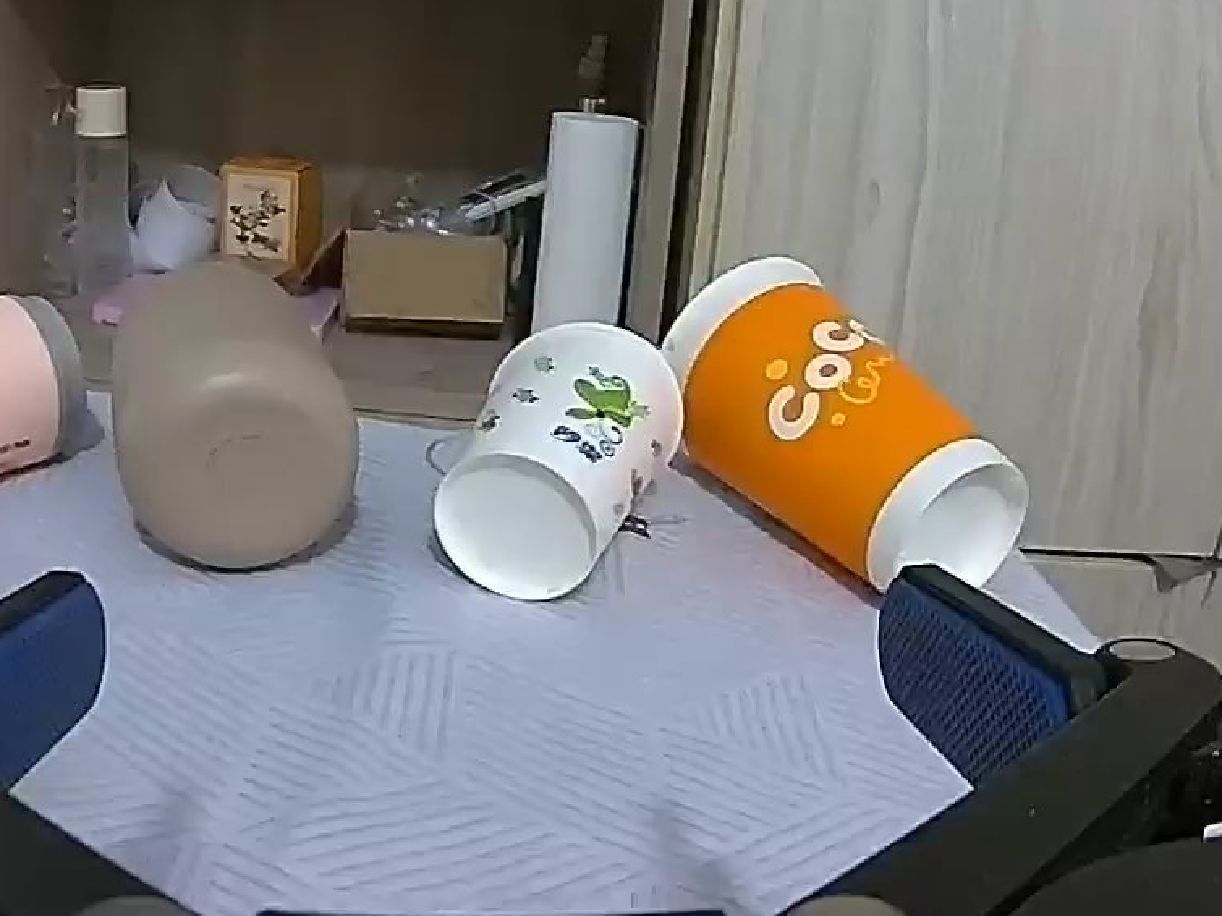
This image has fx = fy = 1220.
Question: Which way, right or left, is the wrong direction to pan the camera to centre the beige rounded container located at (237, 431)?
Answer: right

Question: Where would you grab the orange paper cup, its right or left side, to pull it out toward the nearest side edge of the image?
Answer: right

